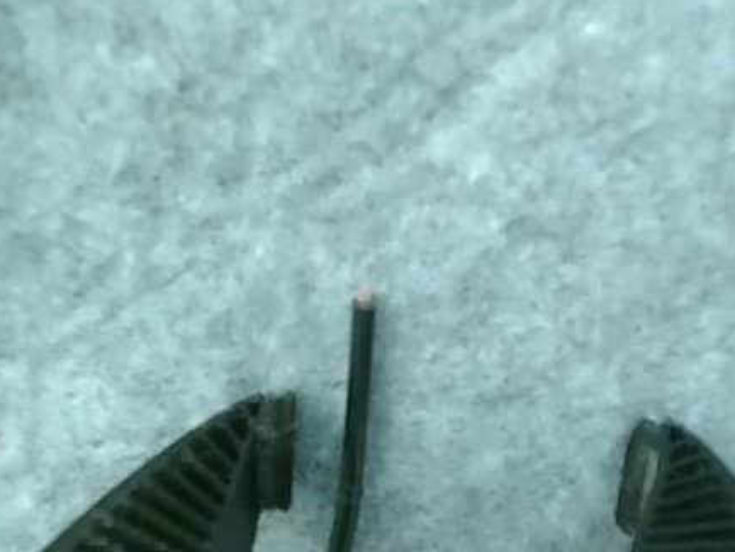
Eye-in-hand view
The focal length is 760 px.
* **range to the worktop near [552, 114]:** 0.10 metres
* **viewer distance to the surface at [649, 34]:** 0.10 metres
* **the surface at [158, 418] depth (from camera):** 0.12 metres
